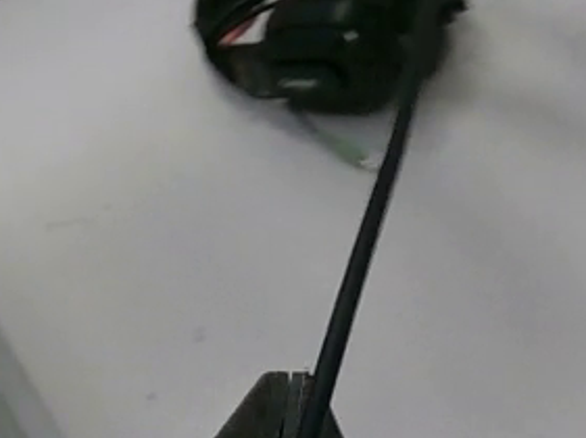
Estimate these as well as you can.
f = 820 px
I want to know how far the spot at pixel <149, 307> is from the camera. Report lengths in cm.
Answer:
43.6 cm
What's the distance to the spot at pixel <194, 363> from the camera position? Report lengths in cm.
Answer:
40.7 cm
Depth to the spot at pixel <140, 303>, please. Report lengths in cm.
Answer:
43.9 cm
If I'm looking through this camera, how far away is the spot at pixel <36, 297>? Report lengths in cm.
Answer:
45.8 cm
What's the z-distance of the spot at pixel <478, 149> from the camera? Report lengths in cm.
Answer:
46.1 cm
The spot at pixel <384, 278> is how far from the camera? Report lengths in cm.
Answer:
41.6 cm
